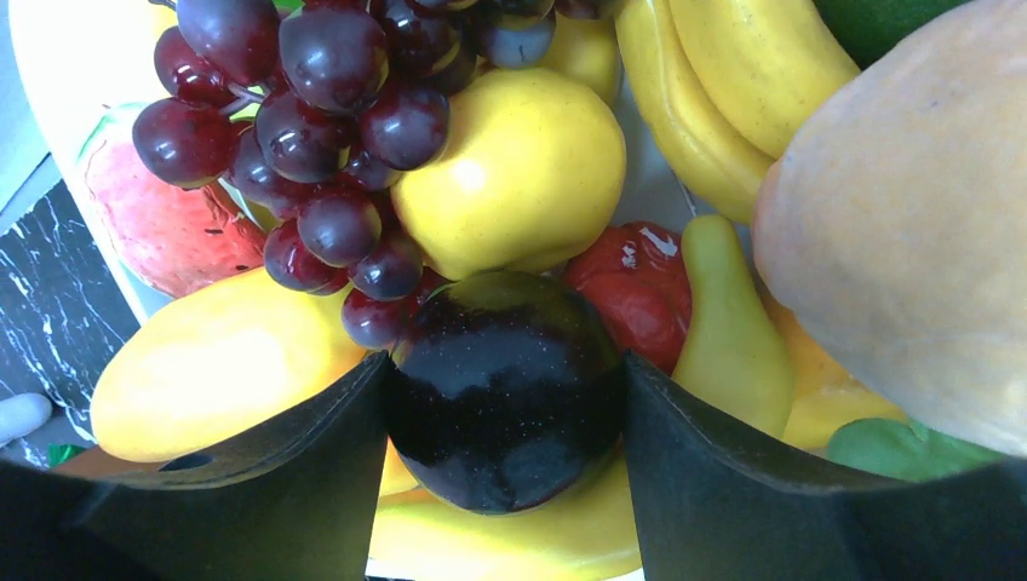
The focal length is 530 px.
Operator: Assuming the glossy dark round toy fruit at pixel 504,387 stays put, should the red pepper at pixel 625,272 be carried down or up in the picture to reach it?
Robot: down
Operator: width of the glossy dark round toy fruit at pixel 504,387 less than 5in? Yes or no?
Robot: yes
